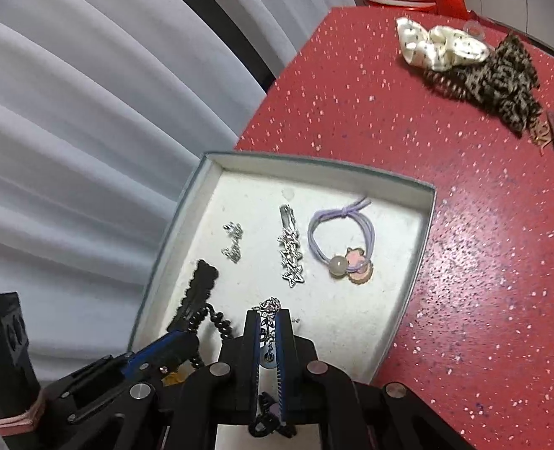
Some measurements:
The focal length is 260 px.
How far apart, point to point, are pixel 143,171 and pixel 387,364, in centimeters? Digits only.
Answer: 40.6
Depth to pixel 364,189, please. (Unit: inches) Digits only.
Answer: 7.2
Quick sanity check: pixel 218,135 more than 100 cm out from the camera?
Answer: No
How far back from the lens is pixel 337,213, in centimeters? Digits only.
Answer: 18.8
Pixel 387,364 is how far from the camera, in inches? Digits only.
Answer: 5.6
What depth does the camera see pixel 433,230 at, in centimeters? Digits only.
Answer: 16.0
